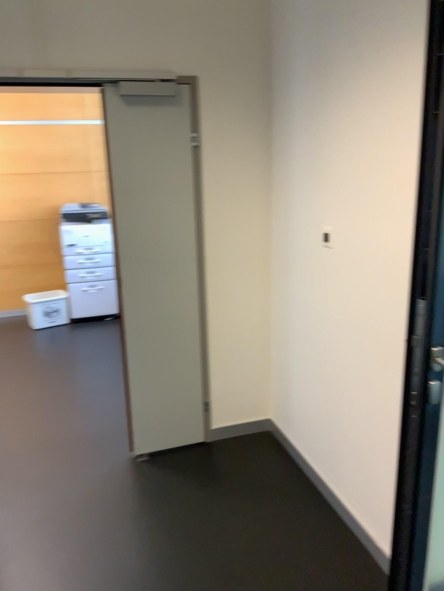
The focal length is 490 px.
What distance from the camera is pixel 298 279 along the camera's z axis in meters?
2.49

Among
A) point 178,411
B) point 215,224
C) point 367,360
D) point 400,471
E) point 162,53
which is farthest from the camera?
point 178,411

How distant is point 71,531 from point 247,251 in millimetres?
1650

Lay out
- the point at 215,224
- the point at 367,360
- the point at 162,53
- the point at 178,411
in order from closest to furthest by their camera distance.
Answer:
the point at 367,360 → the point at 162,53 → the point at 215,224 → the point at 178,411

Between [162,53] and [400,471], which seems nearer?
[400,471]

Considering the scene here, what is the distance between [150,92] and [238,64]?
49cm

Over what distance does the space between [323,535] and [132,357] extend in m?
1.29

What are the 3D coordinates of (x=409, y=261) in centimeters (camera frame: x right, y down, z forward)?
(61, -9, 161)

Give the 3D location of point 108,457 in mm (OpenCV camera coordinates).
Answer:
(-644, 965, 2828)

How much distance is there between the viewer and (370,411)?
6.41 feet

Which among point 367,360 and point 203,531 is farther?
point 203,531

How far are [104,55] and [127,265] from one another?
3.34 ft

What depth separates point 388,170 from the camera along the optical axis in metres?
1.69

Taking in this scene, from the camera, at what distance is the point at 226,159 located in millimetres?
2639

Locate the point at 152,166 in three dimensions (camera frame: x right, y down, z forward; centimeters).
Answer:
(-35, -63, 251)

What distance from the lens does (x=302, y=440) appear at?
8.61 ft

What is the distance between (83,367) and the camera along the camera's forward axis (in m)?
4.12

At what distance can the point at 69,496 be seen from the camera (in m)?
2.49

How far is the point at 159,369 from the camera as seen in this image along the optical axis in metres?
2.78

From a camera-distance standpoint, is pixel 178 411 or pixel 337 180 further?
pixel 178 411

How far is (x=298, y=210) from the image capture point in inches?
95.1

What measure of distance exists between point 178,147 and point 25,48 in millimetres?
814

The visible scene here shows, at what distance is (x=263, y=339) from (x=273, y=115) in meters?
1.26
